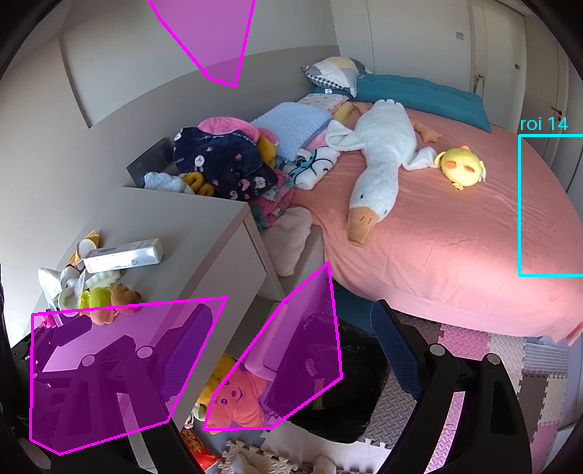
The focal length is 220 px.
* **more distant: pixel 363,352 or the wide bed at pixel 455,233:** pixel 363,352
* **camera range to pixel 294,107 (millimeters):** 900
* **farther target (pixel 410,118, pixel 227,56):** pixel 410,118
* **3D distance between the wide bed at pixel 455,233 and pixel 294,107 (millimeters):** 850
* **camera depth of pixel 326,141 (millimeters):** 810
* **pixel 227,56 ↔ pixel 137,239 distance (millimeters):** 888
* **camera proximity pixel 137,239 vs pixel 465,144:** pixel 137,239
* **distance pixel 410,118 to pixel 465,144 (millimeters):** 398
